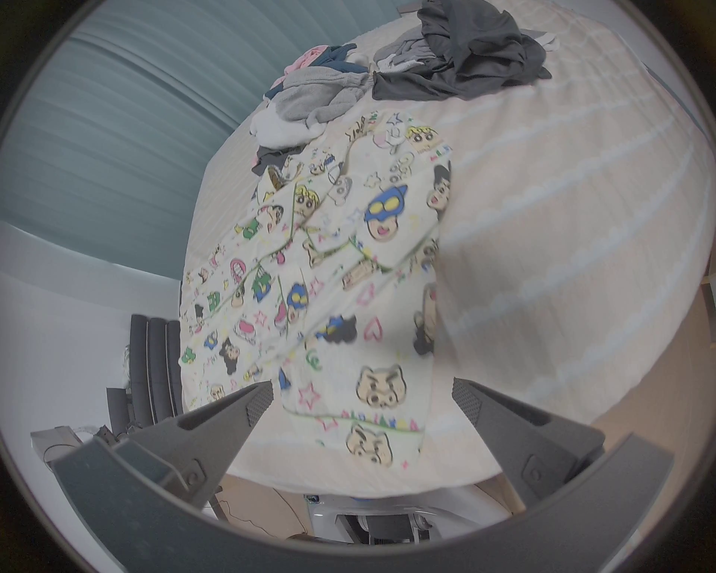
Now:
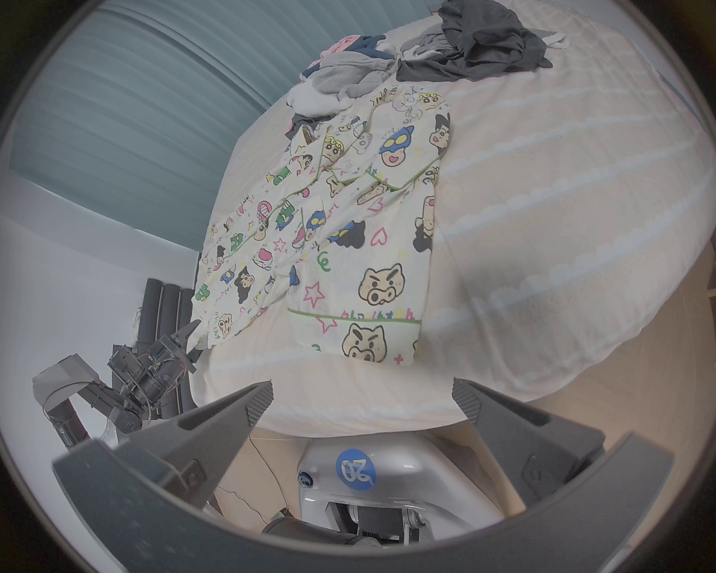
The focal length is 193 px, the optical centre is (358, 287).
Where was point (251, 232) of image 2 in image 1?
[227, 293]
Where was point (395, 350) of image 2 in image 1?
[401, 456]
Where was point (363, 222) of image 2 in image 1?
[352, 317]
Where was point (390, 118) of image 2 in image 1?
[372, 158]
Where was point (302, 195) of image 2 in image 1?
[277, 260]
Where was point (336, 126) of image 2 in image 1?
[308, 164]
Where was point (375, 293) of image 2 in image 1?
[375, 395]
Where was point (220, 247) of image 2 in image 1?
[198, 307]
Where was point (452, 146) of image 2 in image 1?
[453, 203]
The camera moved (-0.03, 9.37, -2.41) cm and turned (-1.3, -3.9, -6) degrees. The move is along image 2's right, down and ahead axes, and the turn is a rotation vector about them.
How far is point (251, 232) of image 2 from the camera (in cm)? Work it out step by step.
Same point in image 1: (227, 293)
Lens distortion: too large to triangulate
Depth ≈ 36.4 cm
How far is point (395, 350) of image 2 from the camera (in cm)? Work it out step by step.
Same point in image 1: (401, 456)
Lens distortion: too large to triangulate
Depth ≈ 16.1 cm
